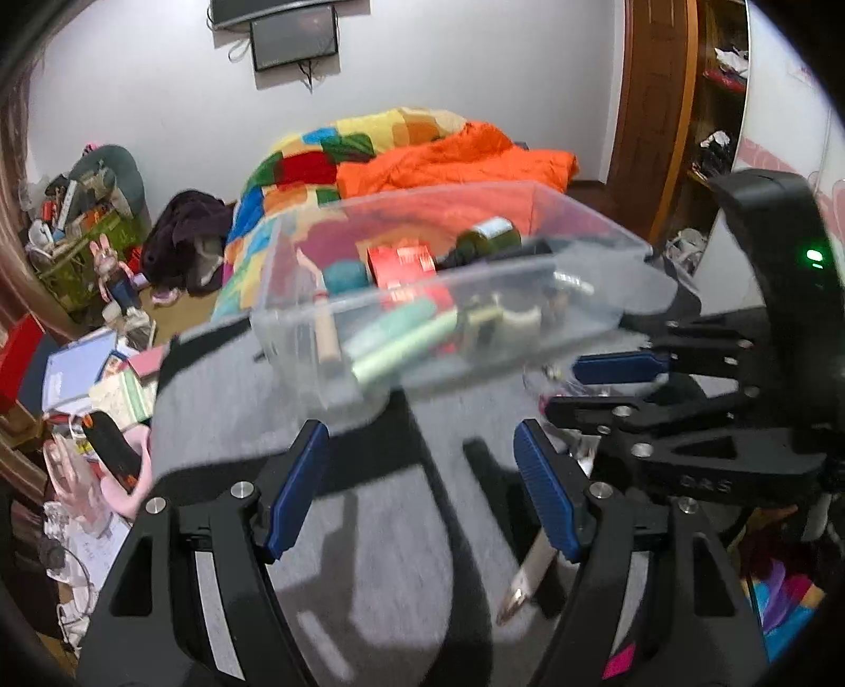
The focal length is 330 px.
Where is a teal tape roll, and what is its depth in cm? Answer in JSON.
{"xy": [344, 275], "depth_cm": 26.8}
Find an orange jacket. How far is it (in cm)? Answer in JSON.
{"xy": [454, 164], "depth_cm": 58.5}
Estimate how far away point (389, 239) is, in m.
0.29
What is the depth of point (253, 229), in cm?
64.0
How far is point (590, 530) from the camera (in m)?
0.06
